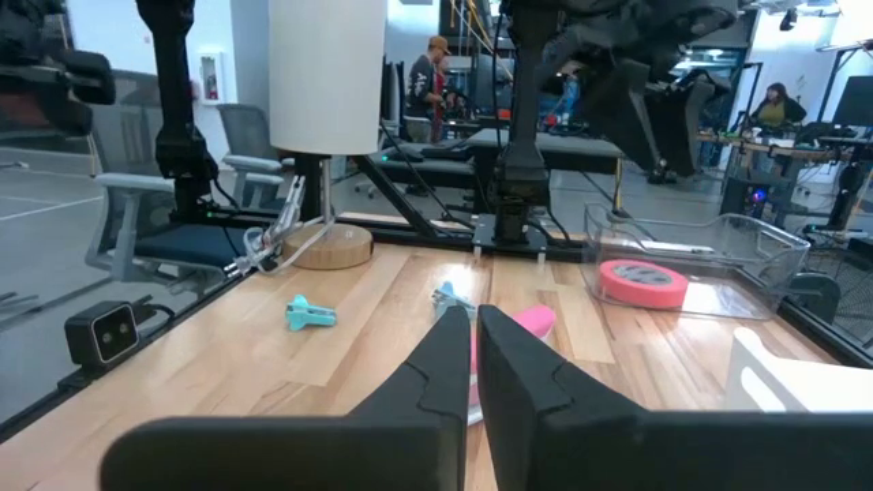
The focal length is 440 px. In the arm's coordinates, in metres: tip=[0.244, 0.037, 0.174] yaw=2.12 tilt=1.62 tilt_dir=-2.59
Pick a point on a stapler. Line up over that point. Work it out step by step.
Stapler: pixel (304, 314)
Spot straight below the gripper: below the image
Gap right in the image ≈ -0.140 m
Gap up in the image ≈ 0.345 m
Image right, in the arm's axes = (cos(yaw), sin(yaw)) = (cos(2.12), sin(2.12)) = (-0.522, 0.853)
Image up, in the arm's axes = (-sin(yaw), cos(yaw)) = (-0.853, -0.522)
Move = gap right · image right + gap up · image up = -0.140 · (-0.522, 0.853) + 0.345 · (-0.853, -0.522) = (-0.221, -0.300) m
Target = tip + move = (0.244, 0.037) + (-0.221, -0.300) = (0.023, -0.263) m
Distance to move = √((-0.221)² + (-0.300)²) = 0.373 m
Already lined up (within 0.02 m)? 0.373 ≥ 0.02, so no
